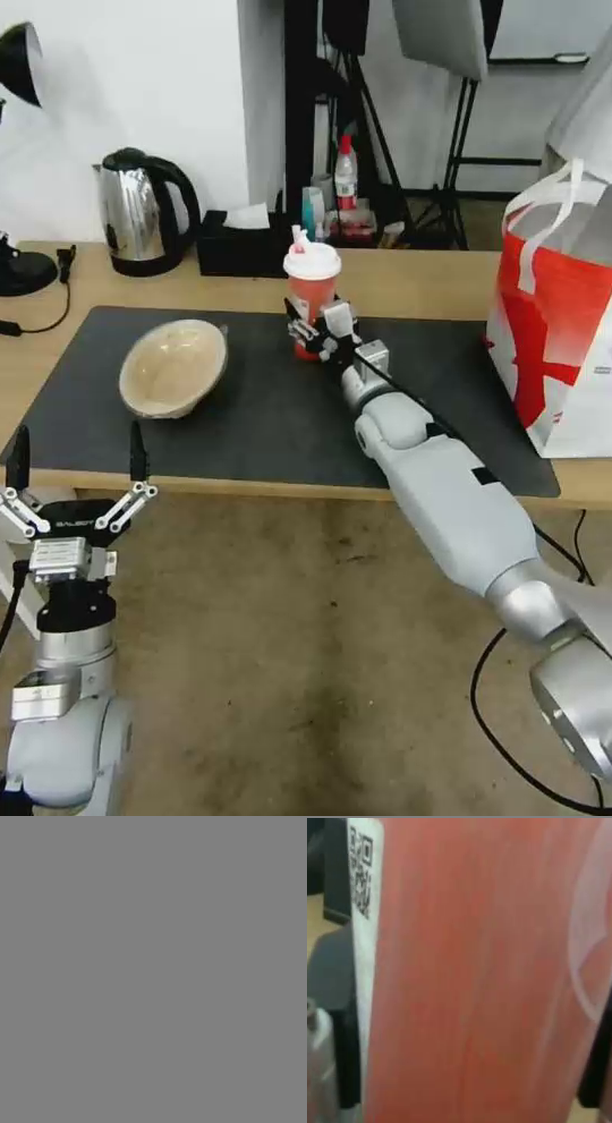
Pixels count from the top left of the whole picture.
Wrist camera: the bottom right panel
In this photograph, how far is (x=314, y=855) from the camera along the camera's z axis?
45.9 centimetres

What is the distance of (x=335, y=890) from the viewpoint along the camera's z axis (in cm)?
40.3

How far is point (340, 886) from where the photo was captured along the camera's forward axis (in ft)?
1.308

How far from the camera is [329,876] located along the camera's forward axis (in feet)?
1.308

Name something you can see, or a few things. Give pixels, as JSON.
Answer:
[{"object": "cup", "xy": [484, 888]}]

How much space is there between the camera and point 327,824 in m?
0.383

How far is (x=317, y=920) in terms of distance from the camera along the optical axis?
0.415m

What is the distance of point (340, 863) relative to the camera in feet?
1.273
